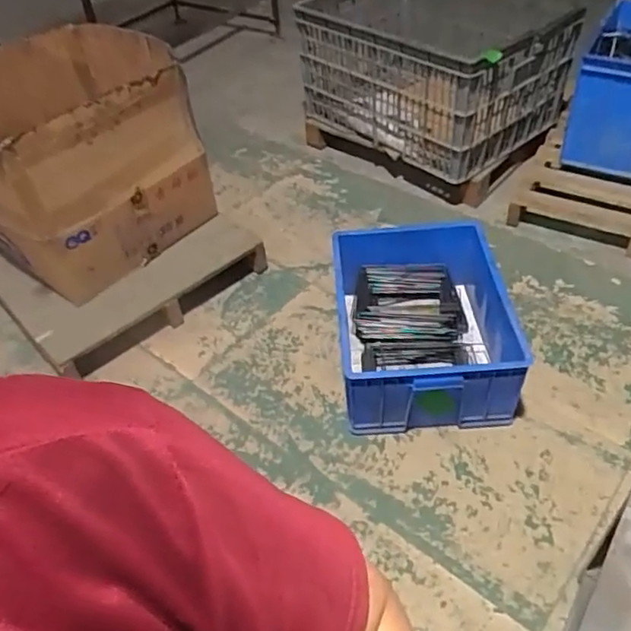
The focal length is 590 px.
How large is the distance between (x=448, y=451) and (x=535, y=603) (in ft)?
1.198

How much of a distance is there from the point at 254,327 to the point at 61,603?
1.545 metres

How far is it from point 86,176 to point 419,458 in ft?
3.453

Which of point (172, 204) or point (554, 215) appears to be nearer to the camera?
point (172, 204)

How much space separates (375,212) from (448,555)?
1.161 metres

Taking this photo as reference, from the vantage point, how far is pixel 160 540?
209 mm

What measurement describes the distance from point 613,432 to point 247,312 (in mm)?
1028

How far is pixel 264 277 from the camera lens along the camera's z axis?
1851 millimetres

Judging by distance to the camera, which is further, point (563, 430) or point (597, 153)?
point (597, 153)

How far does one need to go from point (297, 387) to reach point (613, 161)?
4.185ft

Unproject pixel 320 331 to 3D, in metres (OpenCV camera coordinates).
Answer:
(0.014, 0.047, 1.671)

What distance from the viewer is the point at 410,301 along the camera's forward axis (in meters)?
1.688

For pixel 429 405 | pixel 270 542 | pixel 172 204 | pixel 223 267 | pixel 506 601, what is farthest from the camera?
pixel 223 267

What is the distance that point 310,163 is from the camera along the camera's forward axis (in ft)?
7.595

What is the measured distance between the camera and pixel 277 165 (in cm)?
234.3

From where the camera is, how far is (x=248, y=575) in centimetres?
24.2

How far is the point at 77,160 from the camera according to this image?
141.2cm

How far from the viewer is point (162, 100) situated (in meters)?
1.545

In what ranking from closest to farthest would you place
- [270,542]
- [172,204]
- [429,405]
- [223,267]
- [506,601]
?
[270,542]
[506,601]
[429,405]
[172,204]
[223,267]

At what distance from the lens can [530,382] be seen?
1503mm

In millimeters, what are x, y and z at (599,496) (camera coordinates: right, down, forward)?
(617, 394, 1273)

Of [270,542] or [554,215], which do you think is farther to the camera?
[554,215]

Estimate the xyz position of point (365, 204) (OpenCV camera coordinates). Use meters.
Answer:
(0.178, -0.398, 2.093)
